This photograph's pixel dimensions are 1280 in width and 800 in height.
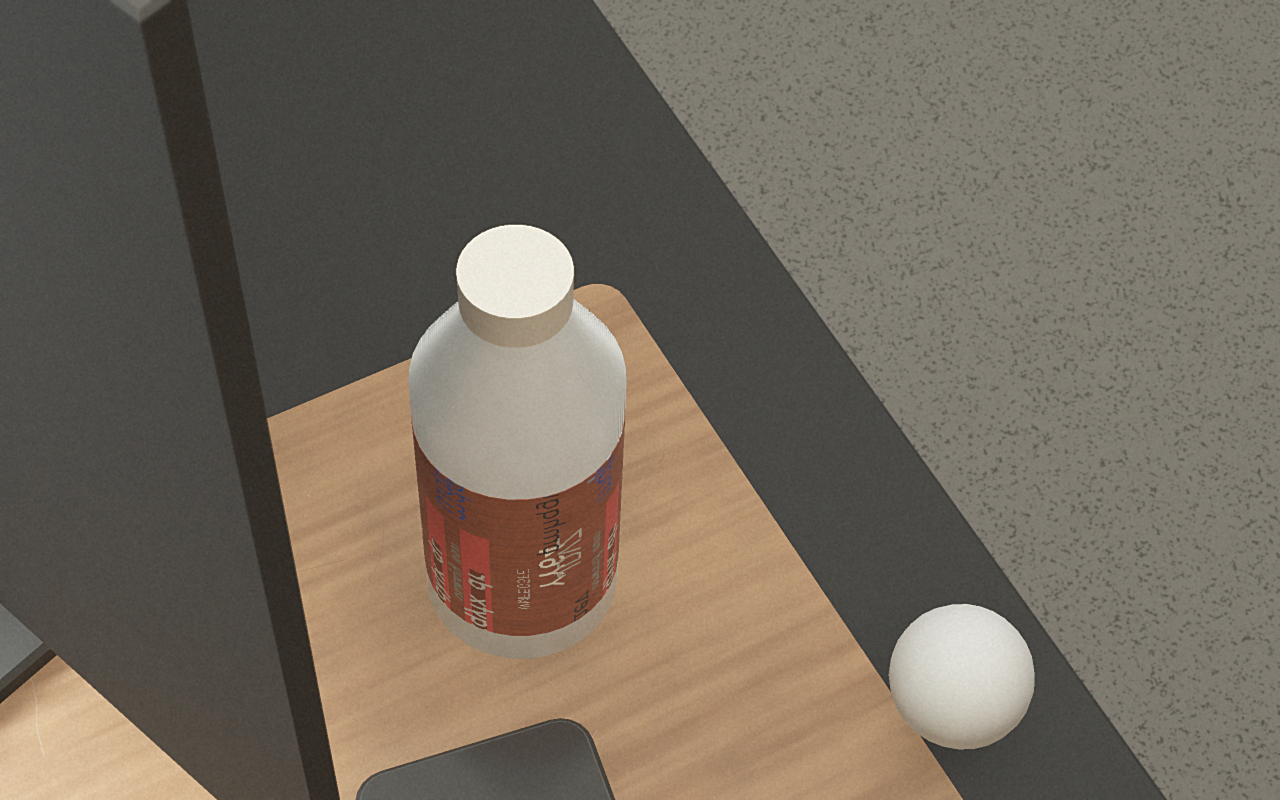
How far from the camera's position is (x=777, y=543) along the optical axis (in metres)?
0.712

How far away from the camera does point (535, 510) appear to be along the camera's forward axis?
2.014 feet

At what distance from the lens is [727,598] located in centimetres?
70.0

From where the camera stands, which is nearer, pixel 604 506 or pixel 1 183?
pixel 1 183

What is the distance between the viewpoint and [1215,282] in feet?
6.021

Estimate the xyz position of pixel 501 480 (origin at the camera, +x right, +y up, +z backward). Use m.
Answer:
(-0.037, -0.022, -0.601)

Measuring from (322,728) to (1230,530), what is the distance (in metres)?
1.322

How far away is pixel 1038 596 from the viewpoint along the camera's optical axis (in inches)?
65.53

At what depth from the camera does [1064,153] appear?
1908 millimetres

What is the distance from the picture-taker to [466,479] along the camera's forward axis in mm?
606

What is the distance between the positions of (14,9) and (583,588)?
1.198 feet

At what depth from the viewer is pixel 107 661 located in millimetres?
557

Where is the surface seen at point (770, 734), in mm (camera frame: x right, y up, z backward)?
(39, -101, -674)

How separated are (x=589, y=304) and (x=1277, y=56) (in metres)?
1.376

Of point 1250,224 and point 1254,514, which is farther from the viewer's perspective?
point 1250,224

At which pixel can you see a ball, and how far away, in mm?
[961, 676], 642 mm

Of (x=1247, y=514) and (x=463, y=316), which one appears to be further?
(x=1247, y=514)

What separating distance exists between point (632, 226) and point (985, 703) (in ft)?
0.748
